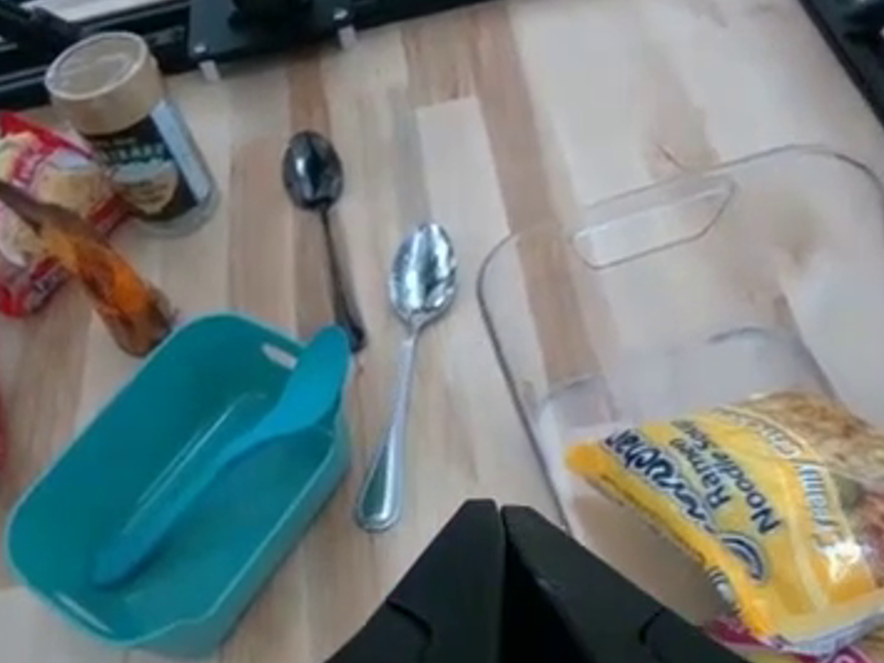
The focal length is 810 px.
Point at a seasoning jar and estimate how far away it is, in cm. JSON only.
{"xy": [103, 81], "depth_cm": 45.5}
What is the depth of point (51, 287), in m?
0.51
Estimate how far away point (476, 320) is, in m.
0.45
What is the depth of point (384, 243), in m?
0.49
